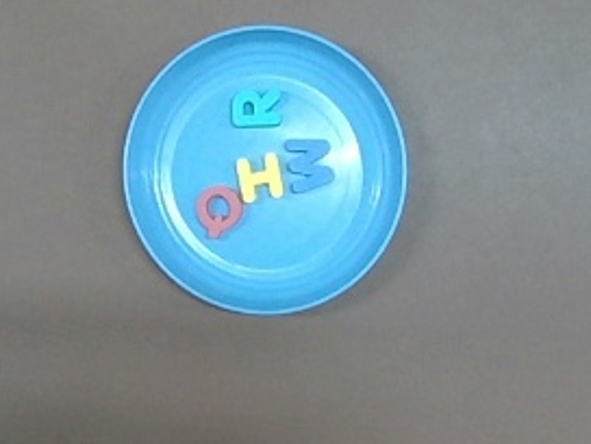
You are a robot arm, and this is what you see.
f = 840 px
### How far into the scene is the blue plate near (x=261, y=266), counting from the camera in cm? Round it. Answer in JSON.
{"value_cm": 62}

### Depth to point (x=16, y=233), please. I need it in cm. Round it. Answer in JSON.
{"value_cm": 63}

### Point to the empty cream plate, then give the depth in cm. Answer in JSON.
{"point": null, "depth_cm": null}

